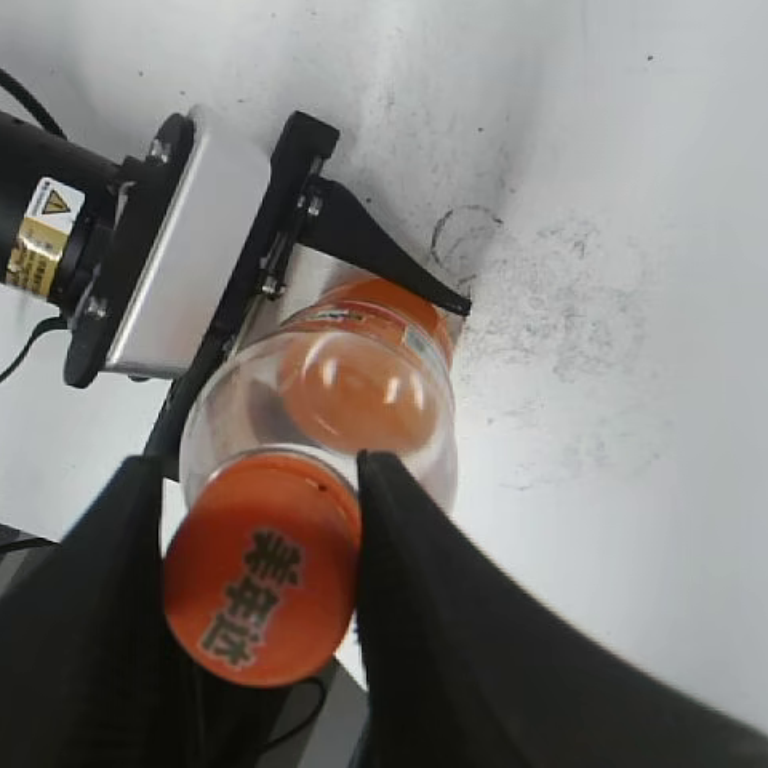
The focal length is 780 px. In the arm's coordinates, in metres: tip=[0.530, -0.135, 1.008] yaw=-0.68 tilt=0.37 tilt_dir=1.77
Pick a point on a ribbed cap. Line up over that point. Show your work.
Ribbed cap: pixel (263, 596)
Going straight down, the gripper lands at: (263, 518)
Offset right in the picture ≈ 0.004 m
Offset up in the picture ≈ -0.005 m
Picture right, in the arm's axes = (cos(yaw), sin(yaw)) = (cos(-0.68), sin(-0.68)) = (0.778, -0.629)
Picture up, in the arm's axes = (-sin(yaw), cos(yaw)) = (0.629, 0.778)
Move = offset right · picture right + offset up · picture up = 0.004 · (0.778, -0.629) + (-0.005) · (0.629, 0.778) = (0.000, -0.006) m
New position = tip + move = (0.530, -0.135) + (0.000, -0.006) = (0.530, -0.141) m
Distance to move = √(0.000² + (-0.006)²) = 0.006 m
Lined up already (within 0.02 m)? 0.006 < 0.02, so yes
